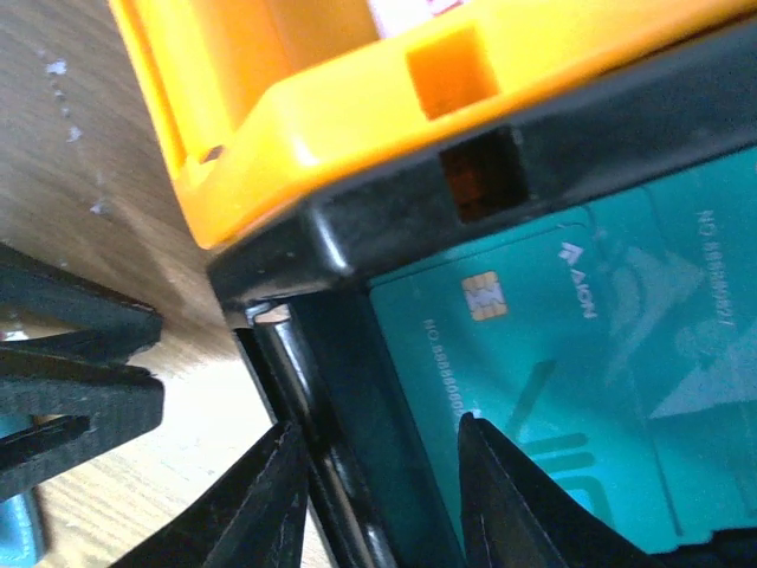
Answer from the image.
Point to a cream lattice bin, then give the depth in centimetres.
No cream lattice bin in view, so I can't say.
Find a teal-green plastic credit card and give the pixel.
(568,391)
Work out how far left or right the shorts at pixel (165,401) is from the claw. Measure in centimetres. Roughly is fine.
I can't find the shorts in this picture.
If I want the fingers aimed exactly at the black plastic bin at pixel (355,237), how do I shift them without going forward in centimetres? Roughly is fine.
left by 0 centimeters; up by 6 centimeters
